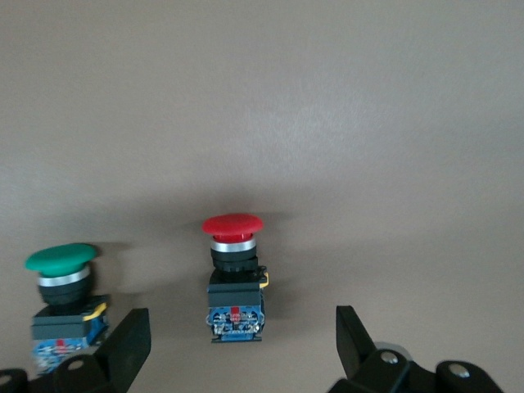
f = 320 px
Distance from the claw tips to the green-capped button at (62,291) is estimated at 0.123 m.
